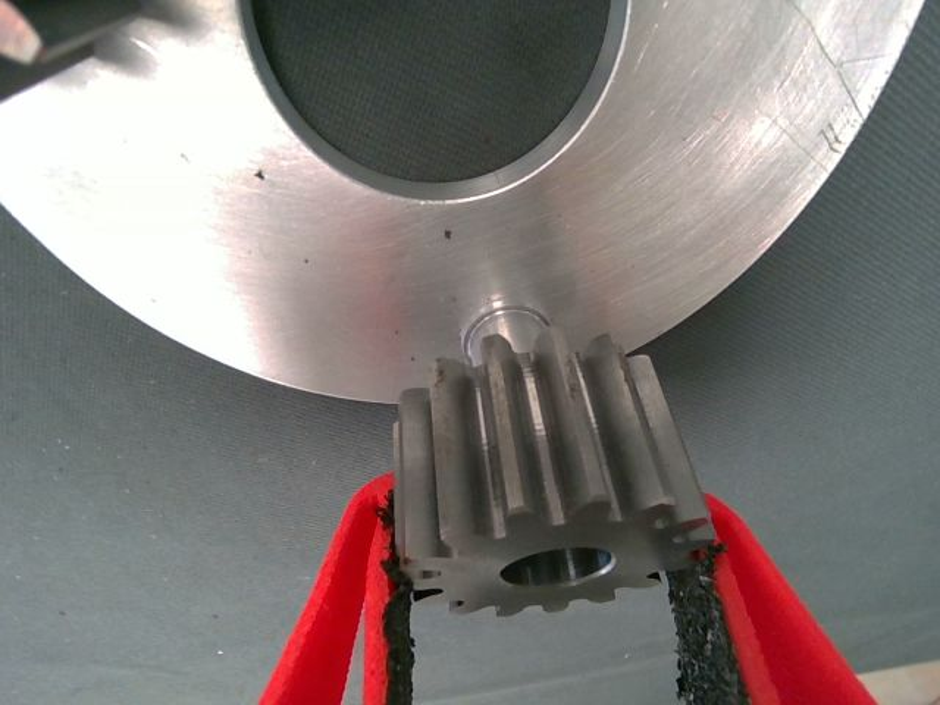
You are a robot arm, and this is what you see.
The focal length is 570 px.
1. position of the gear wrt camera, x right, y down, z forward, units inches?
[0.3, 0.6, 2.7]
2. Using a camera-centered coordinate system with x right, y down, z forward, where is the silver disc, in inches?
[-1.0, -0.5, 3.7]
